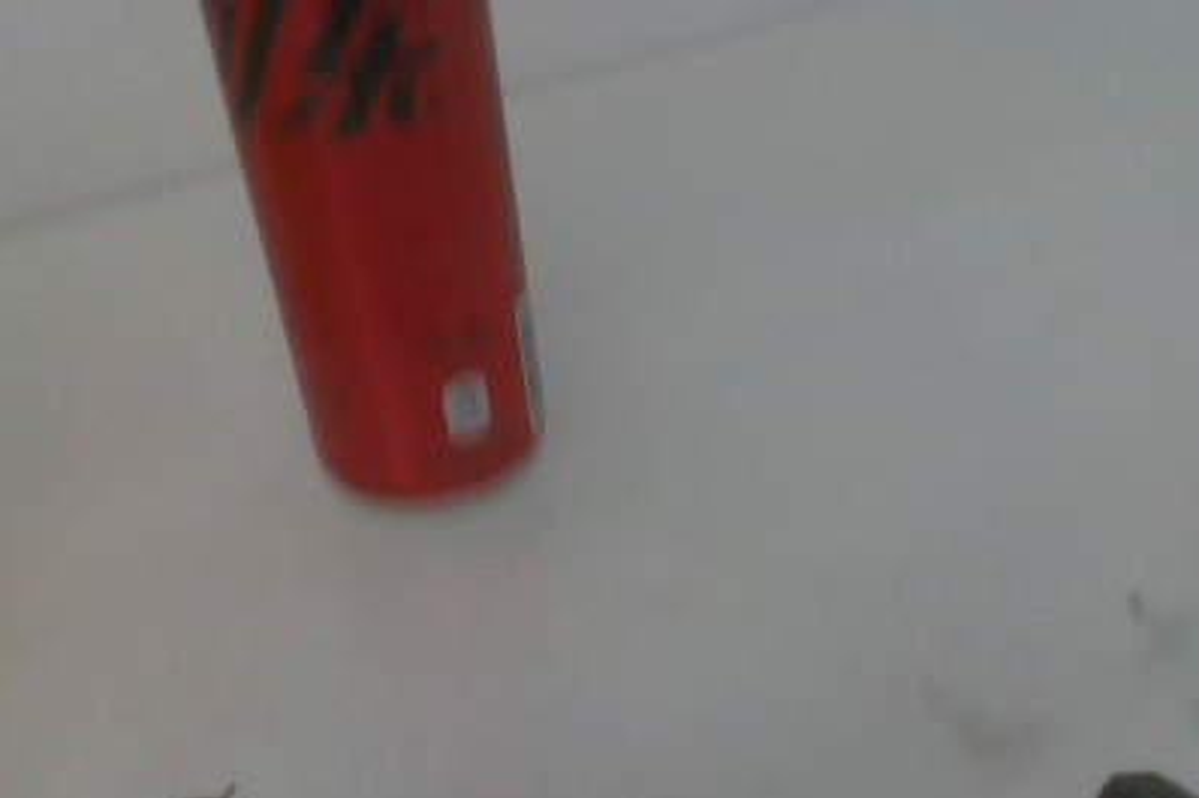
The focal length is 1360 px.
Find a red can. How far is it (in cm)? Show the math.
Position in the image: (381, 245)
Edge pixels: (267, 257), (517, 224)
Size in pixels = √((517 − 267)² + (257 − 224)²) = 252 px
Physical size ≈ 5.2 cm
Depth = focal length × physical size / size in pixels = 1360 × 5.2 / 252 = 28.1 cm
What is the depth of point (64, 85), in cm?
45.4
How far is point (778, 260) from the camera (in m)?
0.423
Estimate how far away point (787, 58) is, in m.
0.566
